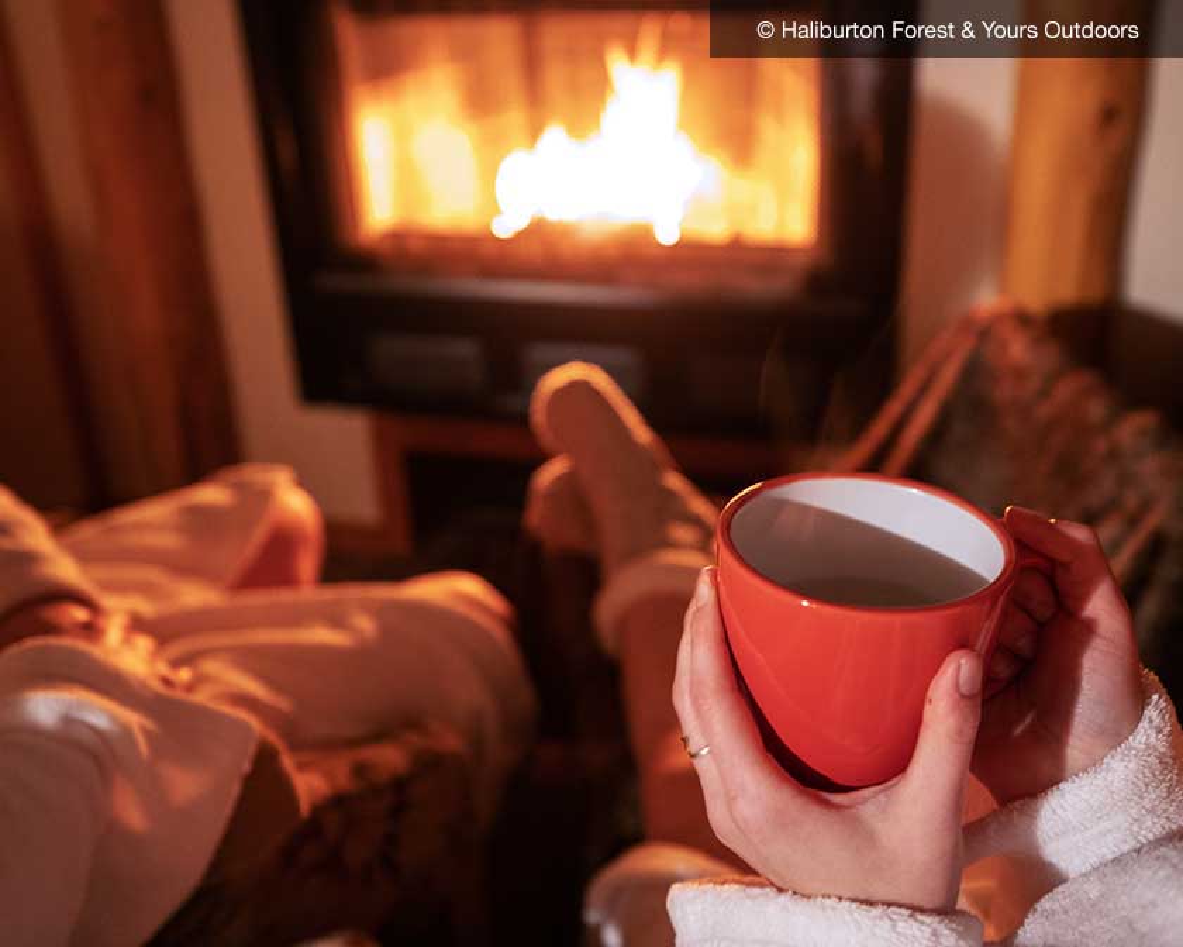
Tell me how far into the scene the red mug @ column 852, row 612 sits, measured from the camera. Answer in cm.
Looks like 51.8 cm.
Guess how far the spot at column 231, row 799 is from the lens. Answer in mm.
Approximately 709 mm.
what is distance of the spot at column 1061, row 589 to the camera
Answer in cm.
It's about 58.3 cm away.
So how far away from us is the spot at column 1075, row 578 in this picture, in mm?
The depth is 578 mm.
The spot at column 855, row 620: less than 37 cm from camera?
no
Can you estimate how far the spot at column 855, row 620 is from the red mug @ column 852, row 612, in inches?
Close to 0.1 in.
